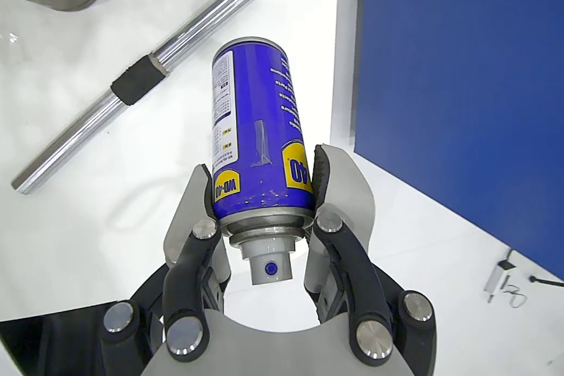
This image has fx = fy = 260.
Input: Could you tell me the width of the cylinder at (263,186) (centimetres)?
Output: 4.0 cm
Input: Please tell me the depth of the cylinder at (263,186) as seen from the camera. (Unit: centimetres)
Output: 9.9 cm
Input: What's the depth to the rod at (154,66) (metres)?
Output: 0.172 m
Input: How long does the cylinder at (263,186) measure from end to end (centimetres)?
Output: 11.3 cm
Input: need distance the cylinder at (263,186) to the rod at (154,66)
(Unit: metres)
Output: 0.132 m
